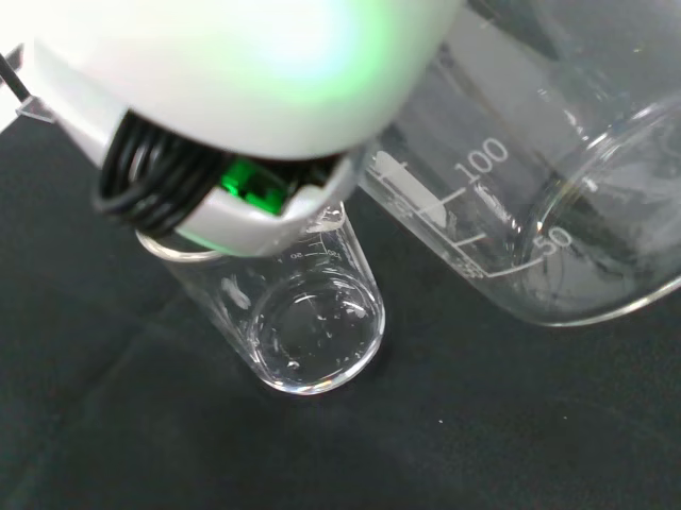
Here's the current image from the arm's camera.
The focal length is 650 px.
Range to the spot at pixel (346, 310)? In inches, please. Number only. 11.2
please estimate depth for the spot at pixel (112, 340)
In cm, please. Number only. 31.8
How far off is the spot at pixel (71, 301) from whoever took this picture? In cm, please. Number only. 34.2
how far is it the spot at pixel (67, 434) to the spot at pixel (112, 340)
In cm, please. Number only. 4.7
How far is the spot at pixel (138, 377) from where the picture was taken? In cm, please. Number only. 29.9
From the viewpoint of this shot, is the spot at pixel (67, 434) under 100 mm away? no
